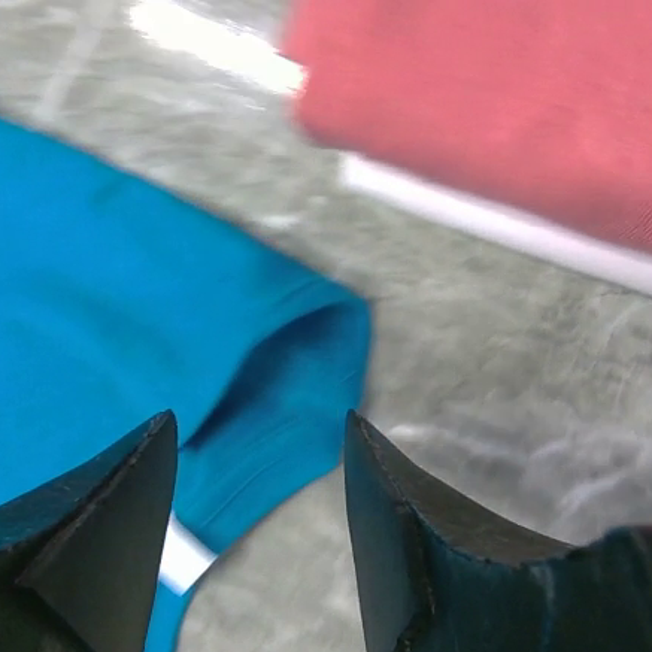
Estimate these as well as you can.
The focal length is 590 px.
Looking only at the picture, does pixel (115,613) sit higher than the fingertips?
No.
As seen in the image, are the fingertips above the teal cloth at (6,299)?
No.
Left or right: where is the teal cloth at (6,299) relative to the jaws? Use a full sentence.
Horizontally, the teal cloth at (6,299) is offset from the gripper to the left.
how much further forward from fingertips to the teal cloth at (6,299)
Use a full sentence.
In the pointing direction, the distance still to close between the jaws and the teal cloth at (6,299) is 8.5 cm.
